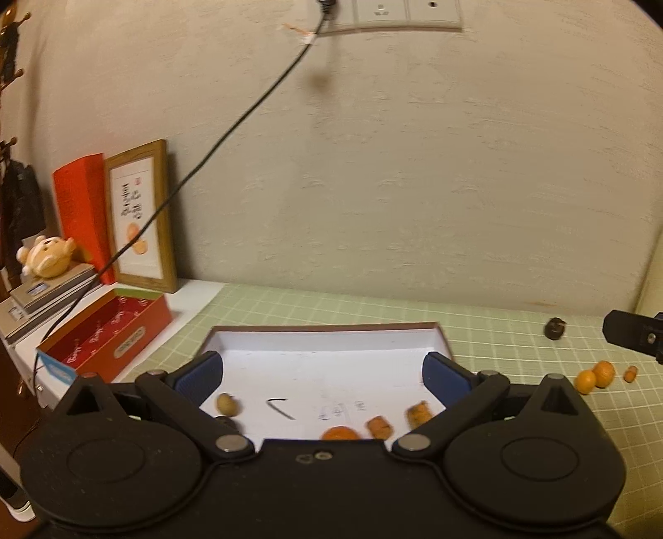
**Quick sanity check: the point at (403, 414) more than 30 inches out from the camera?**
no

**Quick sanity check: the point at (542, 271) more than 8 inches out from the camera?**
yes

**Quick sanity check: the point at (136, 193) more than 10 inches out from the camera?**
yes

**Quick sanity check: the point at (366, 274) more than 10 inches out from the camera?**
yes

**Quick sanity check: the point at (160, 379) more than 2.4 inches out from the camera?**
yes

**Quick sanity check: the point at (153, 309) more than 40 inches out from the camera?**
no

